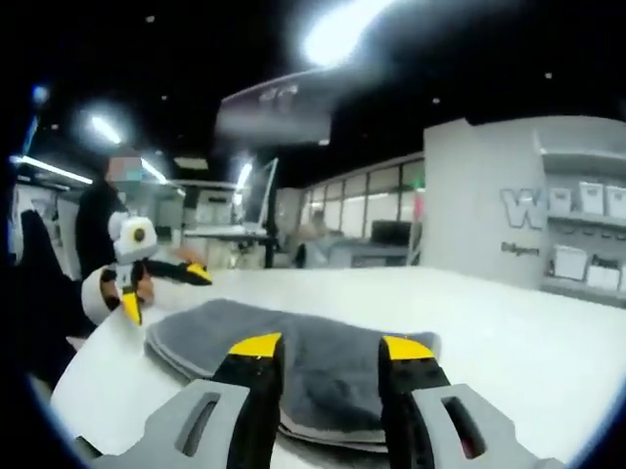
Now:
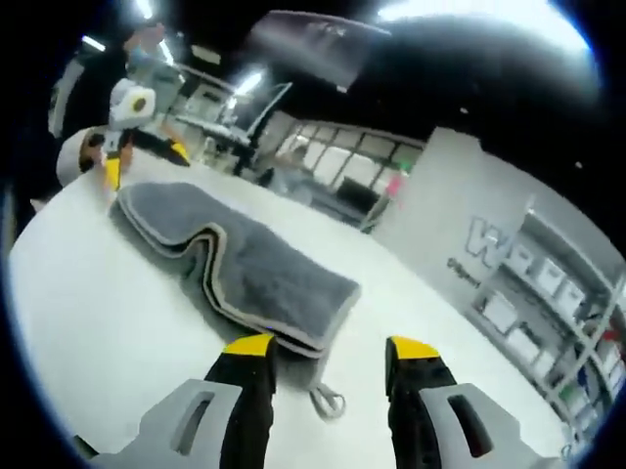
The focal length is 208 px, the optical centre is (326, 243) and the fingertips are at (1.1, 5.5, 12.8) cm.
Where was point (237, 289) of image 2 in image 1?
[303, 405]
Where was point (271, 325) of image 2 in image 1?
[354, 438]
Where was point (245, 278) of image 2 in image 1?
[309, 389]
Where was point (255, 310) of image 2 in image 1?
[330, 422]
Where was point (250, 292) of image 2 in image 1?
[319, 404]
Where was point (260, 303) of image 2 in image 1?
[333, 413]
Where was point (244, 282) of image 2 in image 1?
[308, 395]
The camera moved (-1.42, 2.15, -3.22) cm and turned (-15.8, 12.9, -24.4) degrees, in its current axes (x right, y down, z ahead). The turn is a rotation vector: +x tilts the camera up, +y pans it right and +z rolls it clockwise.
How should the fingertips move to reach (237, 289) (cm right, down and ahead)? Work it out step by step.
Same point in image 1: (303, 405)
Lens distortion: too large to triangulate
Depth by eye ≈ 16.8 cm
Right of the camera ≈ -7.9 cm
Down from the camera ≈ 4.1 cm
From the fingertips = (right, down, depth) − fingertips = (-7.9, 4.1, 16.8) − (1.1, 5.5, 12.8) = (-9.0, -1.4, 4.0) cm
Would closing now pinch that exact spot? no
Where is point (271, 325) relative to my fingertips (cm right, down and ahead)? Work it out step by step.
Same point in image 1: (354, 438)
Lens distortion: too large to triangulate
Depth by eye ≈ 14.1 cm
Right of the camera ≈ -4.1 cm
Down from the camera ≈ 6.1 cm
From the fingertips = (right, down, depth) − fingertips = (-4.1, 6.1, 14.1) − (1.1, 5.5, 12.8) = (-5.2, 0.6, 1.3) cm
Would closing now pinch that exact spot? no
